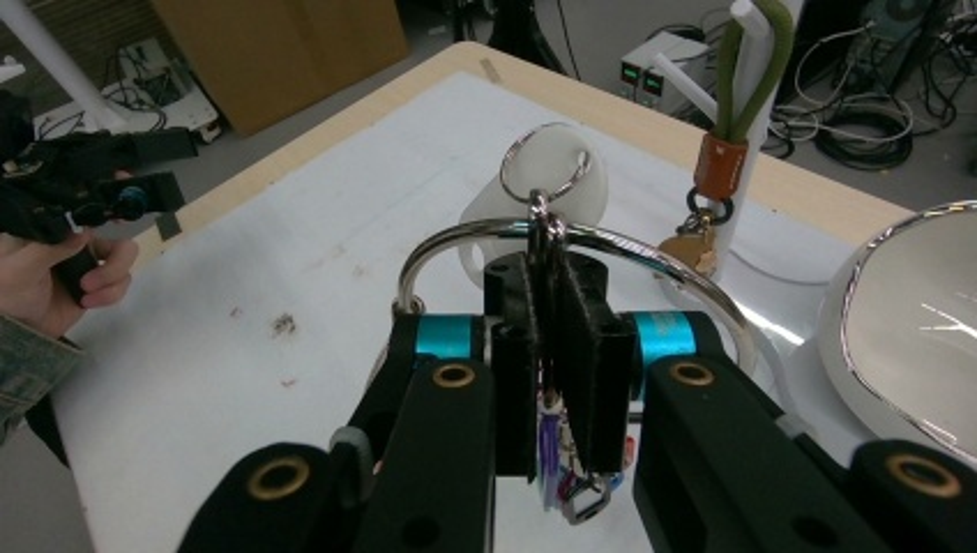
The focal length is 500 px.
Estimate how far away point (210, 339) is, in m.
0.404
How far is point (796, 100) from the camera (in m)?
1.450
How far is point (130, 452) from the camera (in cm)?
35.0
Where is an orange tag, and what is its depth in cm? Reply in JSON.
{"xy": [720, 155], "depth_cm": 25.4}
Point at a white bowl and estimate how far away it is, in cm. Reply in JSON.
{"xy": [897, 319], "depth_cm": 28.4}
